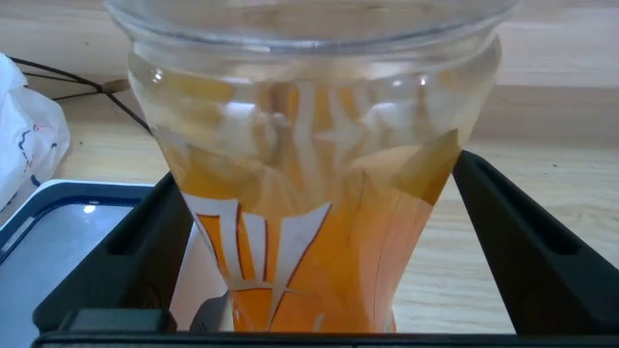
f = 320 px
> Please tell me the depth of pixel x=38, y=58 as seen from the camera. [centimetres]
46.6 centimetres.
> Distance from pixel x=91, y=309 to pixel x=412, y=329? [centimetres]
15.8 centimetres.
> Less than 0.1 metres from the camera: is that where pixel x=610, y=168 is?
No.
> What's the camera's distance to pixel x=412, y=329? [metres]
0.170 metres.
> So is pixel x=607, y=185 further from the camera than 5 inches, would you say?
Yes.
